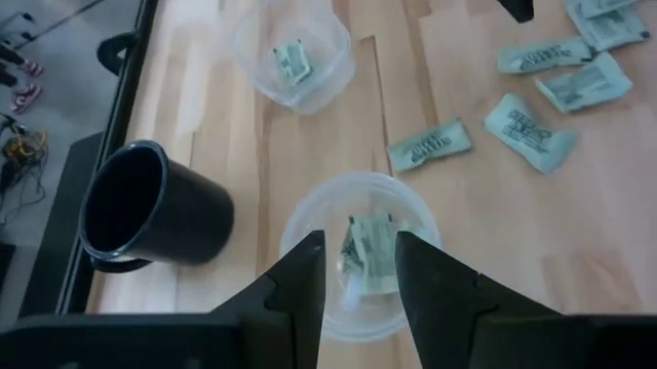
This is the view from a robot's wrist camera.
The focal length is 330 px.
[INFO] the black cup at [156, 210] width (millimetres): 120
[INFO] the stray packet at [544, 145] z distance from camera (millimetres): 227
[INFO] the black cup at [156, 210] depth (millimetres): 244
